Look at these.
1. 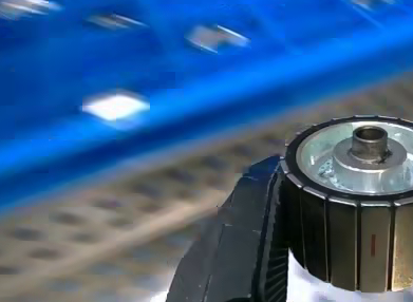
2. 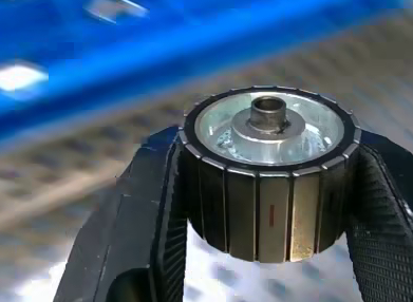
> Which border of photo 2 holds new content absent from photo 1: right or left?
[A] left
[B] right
[B] right
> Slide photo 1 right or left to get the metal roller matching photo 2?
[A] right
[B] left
[B] left
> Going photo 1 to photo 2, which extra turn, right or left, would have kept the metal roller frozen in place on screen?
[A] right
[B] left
[B] left
